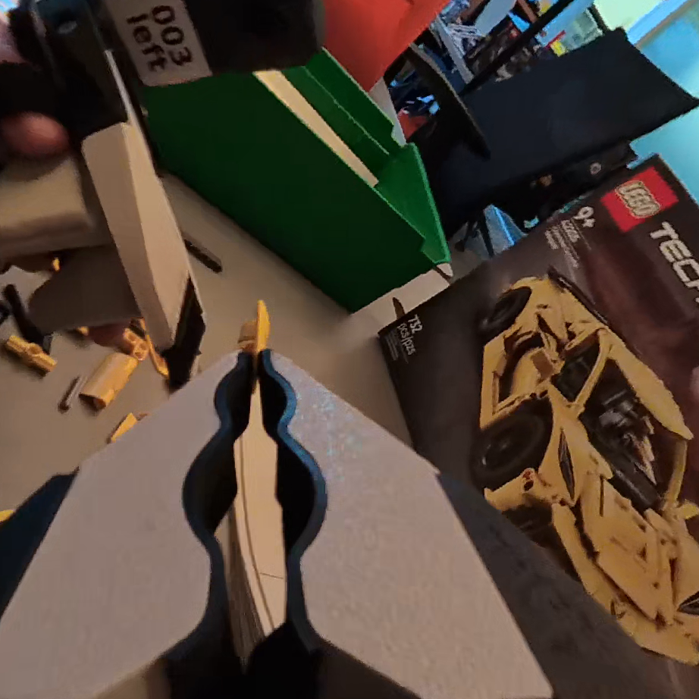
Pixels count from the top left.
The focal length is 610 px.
Input: Give me the depth of point x=45, y=694. Answer in inches. Round it. Format: JSON
Output: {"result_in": 2}
Input: Looking at this photo, what's the depth of point x=392, y=213, in inches? Round it. Format: JSON
Output: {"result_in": 20}
Input: How far into the scene is point x=431, y=649, counting from the camera, in inches? Round it. Format: JSON
Output: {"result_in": 3}
Input: is point x=684, y=153 behind point x=470, y=517 depth-wise
Format: JSON
Output: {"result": true}
